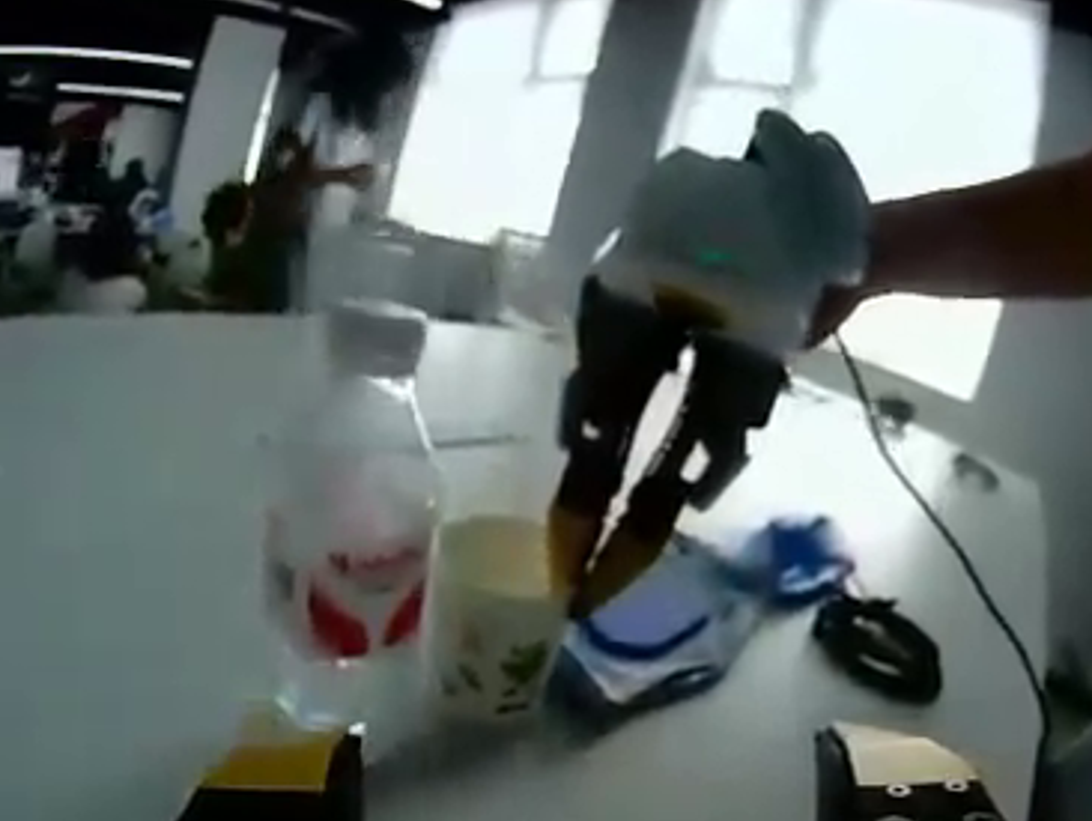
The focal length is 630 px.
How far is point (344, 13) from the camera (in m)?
4.056
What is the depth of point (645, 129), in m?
2.859
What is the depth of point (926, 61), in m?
1.950
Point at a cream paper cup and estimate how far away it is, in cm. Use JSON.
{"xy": [499, 610], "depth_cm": 23.9}
